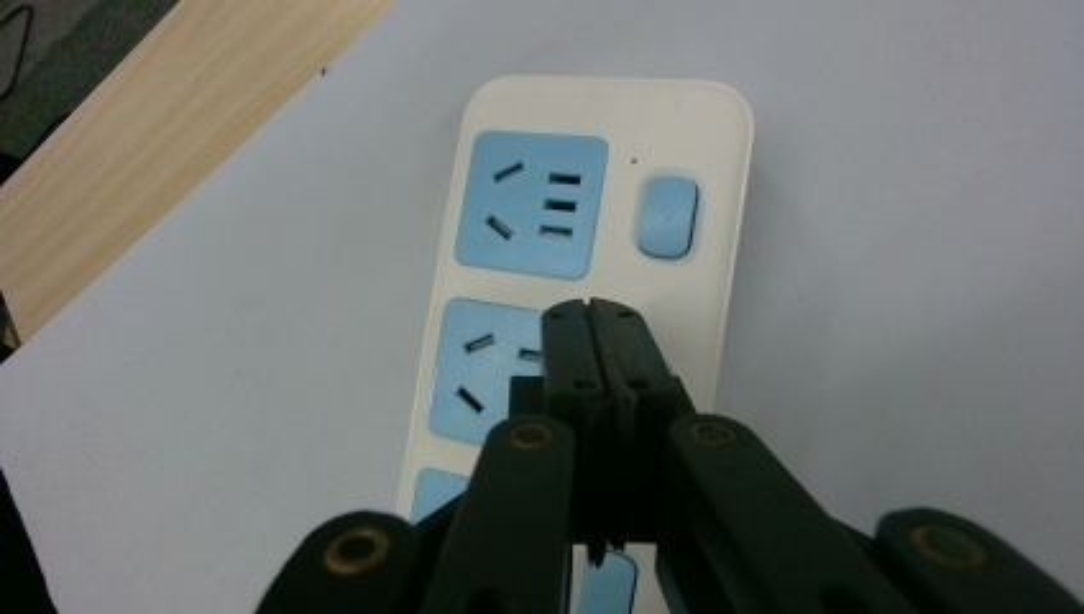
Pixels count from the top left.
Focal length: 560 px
est. distance the blue switch at (665, 216) to the power strip at (724, 295) ... 0.02 meters.
